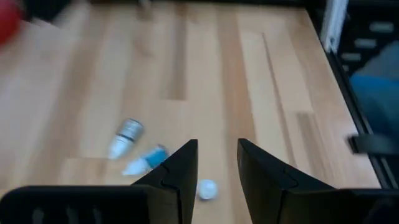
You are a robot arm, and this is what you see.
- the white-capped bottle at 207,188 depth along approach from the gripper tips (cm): 5.2
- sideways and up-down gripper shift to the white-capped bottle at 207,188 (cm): left: 0.5, down: 7.0
